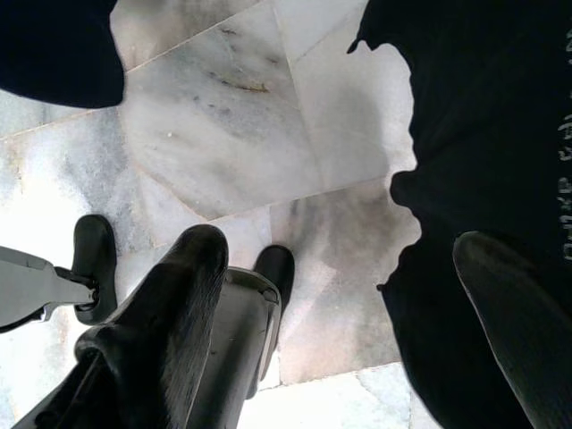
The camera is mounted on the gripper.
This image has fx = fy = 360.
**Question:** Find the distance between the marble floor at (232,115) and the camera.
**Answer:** Approximately 62.5cm

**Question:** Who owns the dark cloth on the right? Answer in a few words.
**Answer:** Can't tell from the photo.

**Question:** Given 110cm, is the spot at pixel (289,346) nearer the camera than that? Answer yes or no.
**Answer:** Yes

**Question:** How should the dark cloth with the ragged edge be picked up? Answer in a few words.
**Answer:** Gently, by a loose fold.

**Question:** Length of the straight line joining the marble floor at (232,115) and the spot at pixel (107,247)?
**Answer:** Approximately 31.9cm

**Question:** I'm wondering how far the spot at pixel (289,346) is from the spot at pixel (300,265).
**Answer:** Approximately 14.3cm

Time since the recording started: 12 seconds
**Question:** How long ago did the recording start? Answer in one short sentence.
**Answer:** The recording started 12 seconds ago.

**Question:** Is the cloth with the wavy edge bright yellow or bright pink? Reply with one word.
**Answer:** Black.

